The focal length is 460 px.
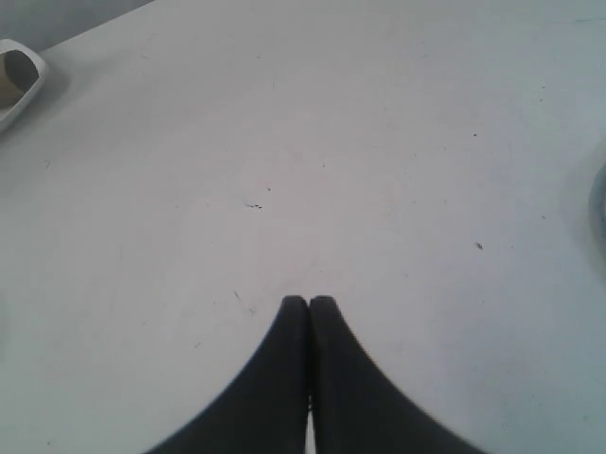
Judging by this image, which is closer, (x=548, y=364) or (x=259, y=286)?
(x=548, y=364)

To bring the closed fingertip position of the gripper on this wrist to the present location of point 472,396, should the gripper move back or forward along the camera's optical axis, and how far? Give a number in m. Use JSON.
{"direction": "forward", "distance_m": 0.083}

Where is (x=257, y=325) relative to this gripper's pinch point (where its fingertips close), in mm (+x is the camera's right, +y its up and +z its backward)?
(-26, -35, -140)

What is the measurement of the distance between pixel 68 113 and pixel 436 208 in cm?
41.1

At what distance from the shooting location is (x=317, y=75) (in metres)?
0.397

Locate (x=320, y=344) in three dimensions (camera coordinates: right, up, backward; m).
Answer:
(0.004, -0.027, -0.091)

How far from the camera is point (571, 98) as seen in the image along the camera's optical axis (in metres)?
0.290

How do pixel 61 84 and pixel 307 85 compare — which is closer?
pixel 307 85

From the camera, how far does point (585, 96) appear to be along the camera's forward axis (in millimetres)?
288

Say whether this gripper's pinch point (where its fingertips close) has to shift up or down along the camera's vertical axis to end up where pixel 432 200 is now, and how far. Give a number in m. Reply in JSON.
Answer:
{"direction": "up", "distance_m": 0.035}

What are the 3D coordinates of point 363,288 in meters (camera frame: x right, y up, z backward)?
(0.033, -0.045, -0.253)

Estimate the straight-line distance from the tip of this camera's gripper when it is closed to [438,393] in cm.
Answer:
11.8

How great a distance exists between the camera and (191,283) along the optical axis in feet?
0.968

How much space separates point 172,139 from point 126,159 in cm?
4.5

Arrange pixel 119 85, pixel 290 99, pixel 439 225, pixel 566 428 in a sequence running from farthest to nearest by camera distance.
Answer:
pixel 119 85, pixel 290 99, pixel 439 225, pixel 566 428

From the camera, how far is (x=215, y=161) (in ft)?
1.207

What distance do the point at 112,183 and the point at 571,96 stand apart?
0.346 m

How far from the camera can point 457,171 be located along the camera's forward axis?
11.13 inches

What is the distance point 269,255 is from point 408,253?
0.085m

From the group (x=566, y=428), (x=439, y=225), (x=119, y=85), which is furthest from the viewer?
(x=119, y=85)

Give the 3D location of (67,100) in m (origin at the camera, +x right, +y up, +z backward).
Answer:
(-0.260, 0.117, -0.523)

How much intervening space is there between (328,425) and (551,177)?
23.8cm

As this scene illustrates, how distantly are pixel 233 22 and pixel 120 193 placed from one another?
0.243 m

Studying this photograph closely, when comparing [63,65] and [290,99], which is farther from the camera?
[63,65]

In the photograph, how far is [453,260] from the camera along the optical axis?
0.808ft

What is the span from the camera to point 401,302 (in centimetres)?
24.1

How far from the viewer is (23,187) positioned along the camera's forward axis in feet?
1.432
